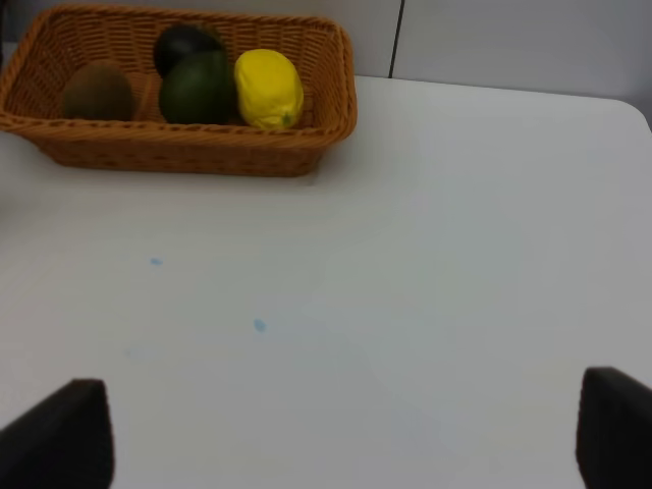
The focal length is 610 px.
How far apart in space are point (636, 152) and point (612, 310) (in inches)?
8.85

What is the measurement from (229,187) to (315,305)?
5.94 inches

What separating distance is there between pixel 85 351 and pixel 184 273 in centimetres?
9.3

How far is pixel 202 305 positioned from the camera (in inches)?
18.14

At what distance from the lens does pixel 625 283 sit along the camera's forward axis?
50.5 cm

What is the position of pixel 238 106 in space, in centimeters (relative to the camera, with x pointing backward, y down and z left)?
(-56.1, -13.0, 7.8)

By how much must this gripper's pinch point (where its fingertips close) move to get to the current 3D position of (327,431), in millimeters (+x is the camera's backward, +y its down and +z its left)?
(-279, 87, 2)

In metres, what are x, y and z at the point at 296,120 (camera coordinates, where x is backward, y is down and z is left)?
(-0.564, -0.118, 0.025)

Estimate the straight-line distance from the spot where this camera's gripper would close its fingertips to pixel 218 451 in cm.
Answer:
29.1

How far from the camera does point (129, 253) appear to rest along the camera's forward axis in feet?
1.612

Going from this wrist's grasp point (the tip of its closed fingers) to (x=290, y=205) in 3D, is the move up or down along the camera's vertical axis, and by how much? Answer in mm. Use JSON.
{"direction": "up", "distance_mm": 69}

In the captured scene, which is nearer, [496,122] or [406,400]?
[406,400]

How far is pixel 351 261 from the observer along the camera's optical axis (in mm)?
502

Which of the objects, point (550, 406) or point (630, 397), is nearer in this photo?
point (630, 397)

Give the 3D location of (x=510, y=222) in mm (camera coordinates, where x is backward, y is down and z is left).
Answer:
(-546, -23, -165)

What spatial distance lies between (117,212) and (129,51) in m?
0.203

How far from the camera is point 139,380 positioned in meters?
0.415

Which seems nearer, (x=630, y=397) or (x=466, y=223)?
(x=630, y=397)

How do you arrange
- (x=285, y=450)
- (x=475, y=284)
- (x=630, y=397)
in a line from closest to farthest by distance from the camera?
1. (x=630, y=397)
2. (x=285, y=450)
3. (x=475, y=284)

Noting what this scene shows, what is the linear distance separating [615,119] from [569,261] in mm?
237

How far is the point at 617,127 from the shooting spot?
0.657 metres

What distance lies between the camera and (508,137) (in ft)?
2.081

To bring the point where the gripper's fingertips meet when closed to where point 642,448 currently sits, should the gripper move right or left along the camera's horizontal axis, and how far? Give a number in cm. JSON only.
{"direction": "right", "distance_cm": 4.5}

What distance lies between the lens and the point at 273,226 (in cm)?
52.3

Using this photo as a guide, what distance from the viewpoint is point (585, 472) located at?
11.7cm

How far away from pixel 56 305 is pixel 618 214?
0.481 meters

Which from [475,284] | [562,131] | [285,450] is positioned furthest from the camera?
[562,131]
